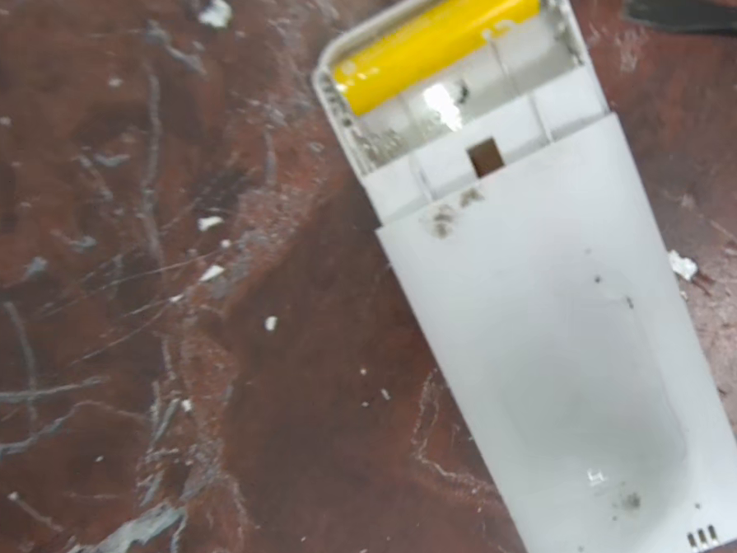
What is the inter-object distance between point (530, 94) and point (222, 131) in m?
0.07

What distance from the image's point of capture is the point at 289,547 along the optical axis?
0.16 m

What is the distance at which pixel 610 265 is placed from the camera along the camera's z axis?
4.13 inches

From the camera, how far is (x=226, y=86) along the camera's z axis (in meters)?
0.13

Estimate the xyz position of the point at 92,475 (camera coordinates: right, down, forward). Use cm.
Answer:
(-6.9, 4.9, 16.5)

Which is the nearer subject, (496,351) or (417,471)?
(496,351)

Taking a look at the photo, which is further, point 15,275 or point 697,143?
point 15,275

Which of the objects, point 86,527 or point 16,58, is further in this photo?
point 86,527

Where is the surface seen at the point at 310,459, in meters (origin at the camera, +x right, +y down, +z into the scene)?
(-0.013, 0.044, 0.149)

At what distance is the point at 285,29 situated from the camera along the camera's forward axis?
0.422ft

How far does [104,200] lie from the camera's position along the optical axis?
147 millimetres

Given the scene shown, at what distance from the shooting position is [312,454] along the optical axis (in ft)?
0.49

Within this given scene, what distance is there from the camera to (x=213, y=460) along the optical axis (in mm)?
156

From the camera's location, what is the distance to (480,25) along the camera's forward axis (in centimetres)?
10.7

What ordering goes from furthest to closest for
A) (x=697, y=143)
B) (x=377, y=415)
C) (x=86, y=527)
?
(x=86, y=527)
(x=377, y=415)
(x=697, y=143)

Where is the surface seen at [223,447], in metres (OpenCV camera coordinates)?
(-0.035, 0.041, 0.154)

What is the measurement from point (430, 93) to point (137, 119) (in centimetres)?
6.7

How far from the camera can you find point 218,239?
0.14 metres

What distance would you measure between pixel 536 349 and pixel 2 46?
132mm

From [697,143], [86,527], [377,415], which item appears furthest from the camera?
[86,527]

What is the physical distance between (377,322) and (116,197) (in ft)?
0.21

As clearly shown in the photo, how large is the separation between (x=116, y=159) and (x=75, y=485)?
0.08 m
